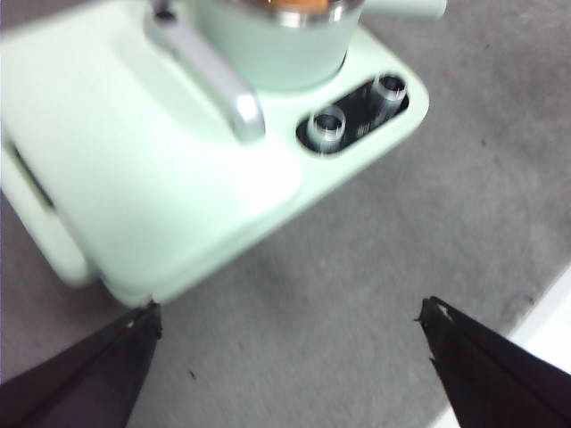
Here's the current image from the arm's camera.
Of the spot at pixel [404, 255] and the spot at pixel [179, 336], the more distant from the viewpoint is the spot at pixel [404, 255].
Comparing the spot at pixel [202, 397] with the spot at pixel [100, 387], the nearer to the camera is the spot at pixel [100, 387].
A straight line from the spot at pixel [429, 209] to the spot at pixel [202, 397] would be 282 millimetres long.
